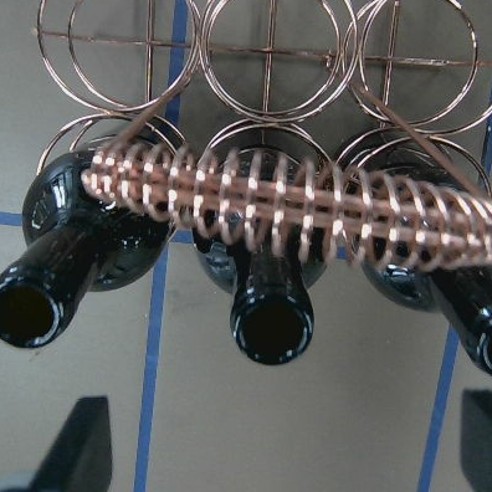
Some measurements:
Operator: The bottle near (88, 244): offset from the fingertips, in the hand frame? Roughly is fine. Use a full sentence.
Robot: The TCP reaches the bottle near (88, 244) after a tool-frame translation of 7 cm left, 3 cm up and 6 cm forward.
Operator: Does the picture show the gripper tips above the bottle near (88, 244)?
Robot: No.
